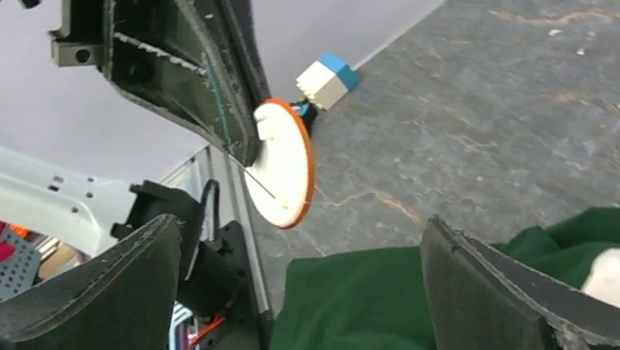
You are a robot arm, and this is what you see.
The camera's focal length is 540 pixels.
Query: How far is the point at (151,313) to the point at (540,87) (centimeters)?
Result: 46.8
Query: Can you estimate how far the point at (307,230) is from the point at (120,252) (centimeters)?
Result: 45.4
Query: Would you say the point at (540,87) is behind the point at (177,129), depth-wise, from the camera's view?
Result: No
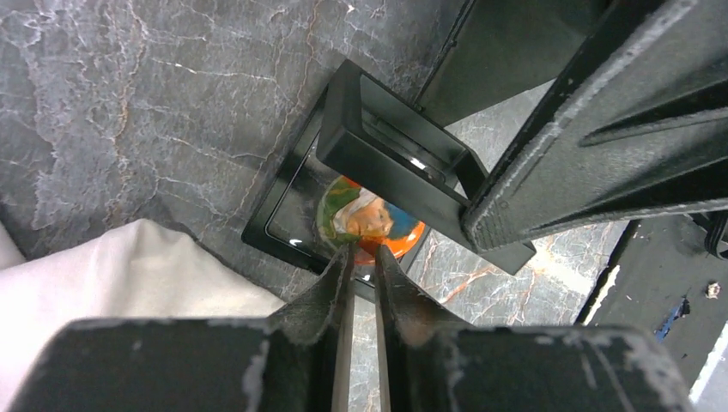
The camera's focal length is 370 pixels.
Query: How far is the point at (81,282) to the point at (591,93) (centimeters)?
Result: 14.3
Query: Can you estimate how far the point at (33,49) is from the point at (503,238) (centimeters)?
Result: 15.7
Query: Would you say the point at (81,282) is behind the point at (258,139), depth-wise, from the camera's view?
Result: No
